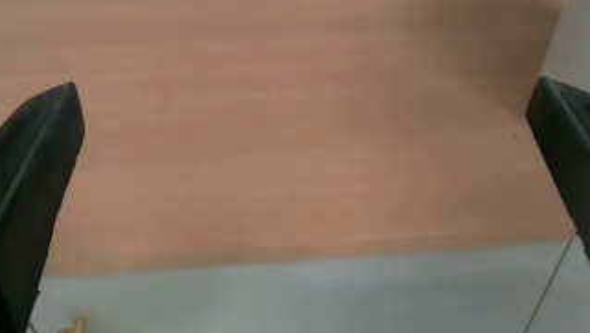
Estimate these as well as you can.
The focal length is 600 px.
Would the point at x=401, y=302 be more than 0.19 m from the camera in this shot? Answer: Yep.
